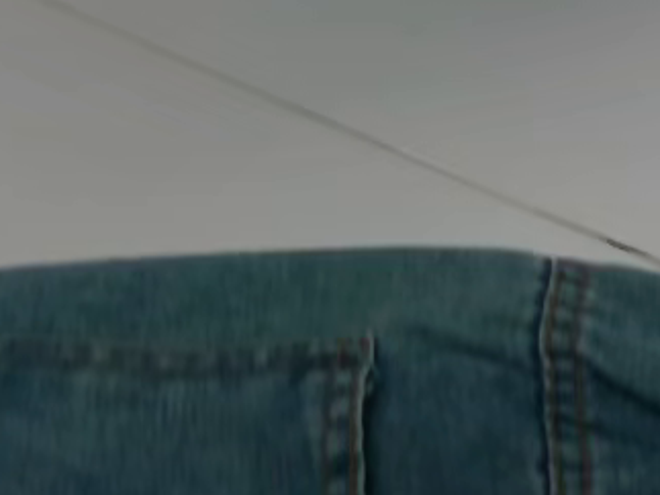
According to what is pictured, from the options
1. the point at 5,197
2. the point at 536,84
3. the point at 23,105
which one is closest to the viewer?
the point at 5,197

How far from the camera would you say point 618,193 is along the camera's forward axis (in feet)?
1.553

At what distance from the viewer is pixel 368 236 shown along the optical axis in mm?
421

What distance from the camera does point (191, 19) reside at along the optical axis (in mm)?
580

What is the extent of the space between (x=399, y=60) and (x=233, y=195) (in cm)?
16.2

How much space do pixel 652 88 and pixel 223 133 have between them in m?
0.212

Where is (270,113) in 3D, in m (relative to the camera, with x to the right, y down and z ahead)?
(-0.024, -0.054, 0.499)

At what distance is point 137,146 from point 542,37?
244 mm

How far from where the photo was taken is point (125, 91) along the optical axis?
1.646 ft

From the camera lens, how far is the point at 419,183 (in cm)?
46.2

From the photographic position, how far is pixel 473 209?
0.449 m

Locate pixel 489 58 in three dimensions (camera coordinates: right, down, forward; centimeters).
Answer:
(7.5, -8.9, 58.4)

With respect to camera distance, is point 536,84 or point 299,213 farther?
point 536,84

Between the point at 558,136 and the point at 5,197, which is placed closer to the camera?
the point at 5,197

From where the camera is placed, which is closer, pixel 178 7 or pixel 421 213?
pixel 421 213

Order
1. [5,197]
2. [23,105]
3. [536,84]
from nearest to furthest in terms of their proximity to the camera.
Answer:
1. [5,197]
2. [23,105]
3. [536,84]

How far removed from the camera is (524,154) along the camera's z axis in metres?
0.495

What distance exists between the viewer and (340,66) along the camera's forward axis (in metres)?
0.551

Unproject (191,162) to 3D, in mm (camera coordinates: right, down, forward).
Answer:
(-51, -31, 454)

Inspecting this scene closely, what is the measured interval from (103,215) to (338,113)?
5.18 inches

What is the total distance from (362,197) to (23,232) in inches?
4.81

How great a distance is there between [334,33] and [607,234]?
197 millimetres

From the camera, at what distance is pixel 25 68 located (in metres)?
0.508
